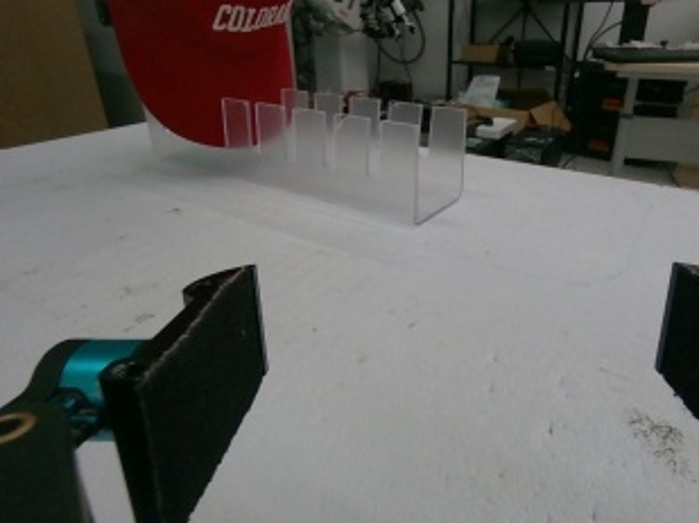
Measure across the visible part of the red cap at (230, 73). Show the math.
True size ≈ 12.8 cm
Endpoints: (130, 73), (290, 73)
Apparent size = 290 - 130 = 160 px
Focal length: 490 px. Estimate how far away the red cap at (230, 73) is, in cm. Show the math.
Distance = focal length · true size / apparent size = 490 · 12.8 / 160 = 39.2 cm
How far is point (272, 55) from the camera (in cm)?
40.6
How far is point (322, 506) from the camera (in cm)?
14.7
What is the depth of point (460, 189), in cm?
37.1
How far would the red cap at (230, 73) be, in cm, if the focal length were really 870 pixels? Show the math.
Distance = focal length · true size / apparent size = 870 · 12.8 / 160 = 69.6 cm
